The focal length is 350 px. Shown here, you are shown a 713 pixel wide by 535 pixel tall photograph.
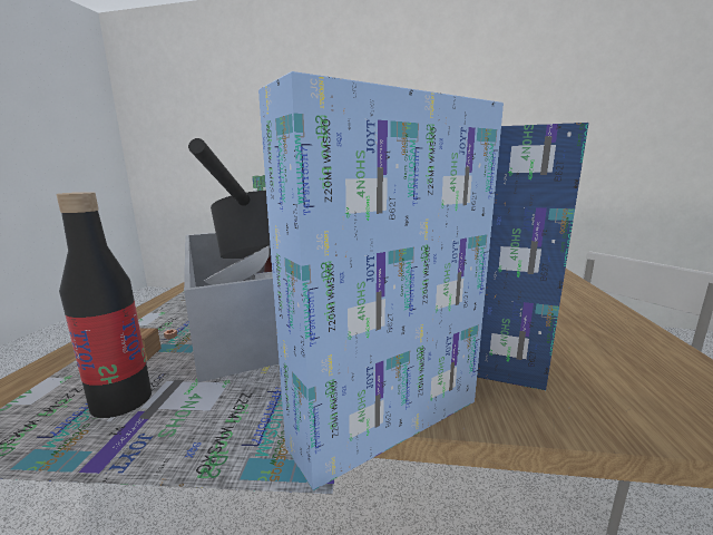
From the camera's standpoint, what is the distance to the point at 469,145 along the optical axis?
0.30m

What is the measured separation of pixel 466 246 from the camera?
326 mm

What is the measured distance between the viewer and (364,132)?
0.24 meters

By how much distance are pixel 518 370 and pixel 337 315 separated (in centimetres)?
27.4

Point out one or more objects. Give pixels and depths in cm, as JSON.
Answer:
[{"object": "box", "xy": [374, 260], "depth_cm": 26.9}, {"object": "pot", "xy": [232, 214], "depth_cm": 61.7}, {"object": "bottle", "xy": [100, 313], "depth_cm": 34.7}, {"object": "bowl", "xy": [241, 269], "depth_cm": 55.8}]

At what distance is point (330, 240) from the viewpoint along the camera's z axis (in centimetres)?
24.3

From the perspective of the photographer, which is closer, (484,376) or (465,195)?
(465,195)

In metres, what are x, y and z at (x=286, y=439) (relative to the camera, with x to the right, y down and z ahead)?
(-0.064, 0.158, 0.325)

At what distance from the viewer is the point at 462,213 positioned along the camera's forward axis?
1.026 feet

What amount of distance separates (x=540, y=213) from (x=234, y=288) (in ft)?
1.16

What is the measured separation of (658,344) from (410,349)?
44.5 centimetres

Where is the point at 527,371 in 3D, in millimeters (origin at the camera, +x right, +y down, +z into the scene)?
(201, 122, 416)

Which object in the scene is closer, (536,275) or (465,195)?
(465,195)

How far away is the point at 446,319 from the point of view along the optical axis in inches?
13.11

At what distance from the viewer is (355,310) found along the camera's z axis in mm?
270

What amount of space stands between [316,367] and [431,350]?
0.400 ft

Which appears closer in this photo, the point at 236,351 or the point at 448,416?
the point at 448,416

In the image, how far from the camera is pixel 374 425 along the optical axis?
31.1cm
